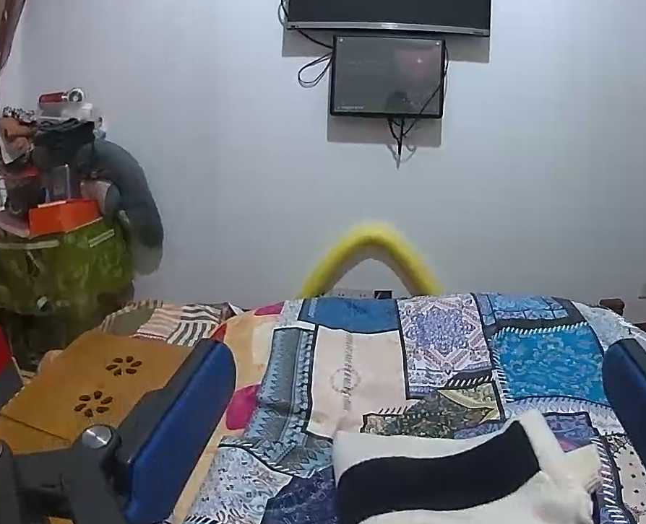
[request] How far does the patchwork bedspread at (346, 366) lie from the point of view of this shot?
[a] 80 centimeters [b] 170 centimeters [c] 37 centimeters [d] 17 centimeters
[reply] a
[request] Which sits further from the lens, the point at (110, 22) or the wooden lap table at (93, 387)?
[a] the wooden lap table at (93, 387) [b] the point at (110, 22)
[reply] b
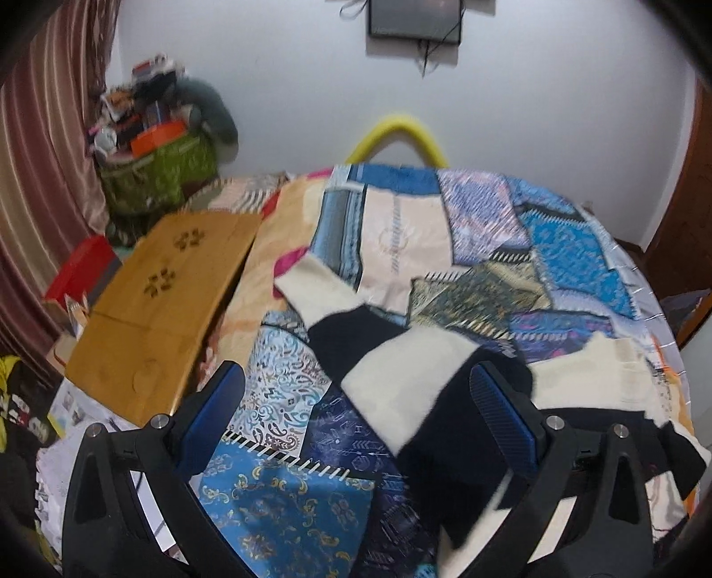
[request] How far does the point at (560, 140) lie from the point of view of this shot?
[a] 64 centimeters [b] 102 centimeters
[reply] b
[request] Which sits further from the lens, the point at (523, 418) or the cluttered green bin at (156, 174)?
[a] the point at (523, 418) [b] the cluttered green bin at (156, 174)
[reply] b
